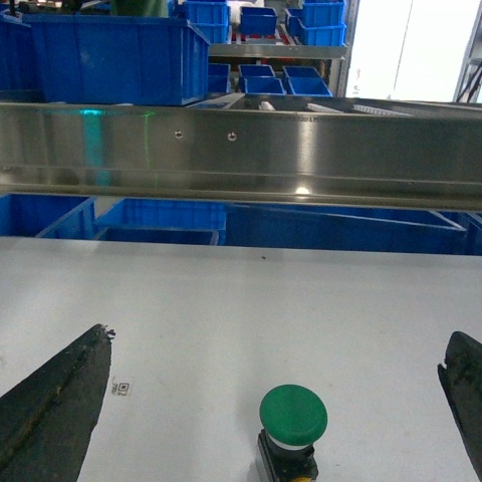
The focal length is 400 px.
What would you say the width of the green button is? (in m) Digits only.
0.037

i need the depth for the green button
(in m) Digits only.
0.226

